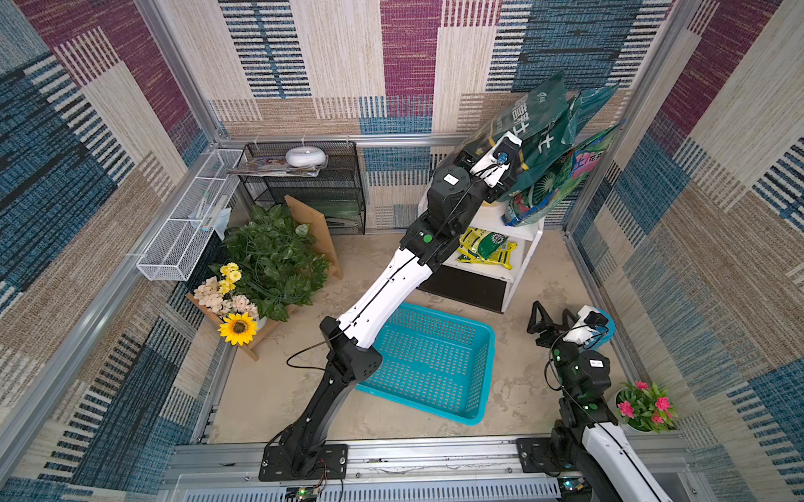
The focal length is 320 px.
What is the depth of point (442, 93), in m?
0.865
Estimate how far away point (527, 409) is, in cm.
82.5
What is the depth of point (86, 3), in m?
0.574
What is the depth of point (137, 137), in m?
0.678
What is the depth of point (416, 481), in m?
0.731
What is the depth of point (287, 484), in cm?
72.5
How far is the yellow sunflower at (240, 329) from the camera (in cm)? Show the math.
Physical span ≈ 7.3 cm
Opposite edges: (228, 317), (251, 341)
Span in the image = sqrt((251 - 228)^2 + (341 - 317)^2) = 33 px
Distance from the camera = focal length * physical span / span in the image = 320 * 7.3 / 33 = 70.8 cm
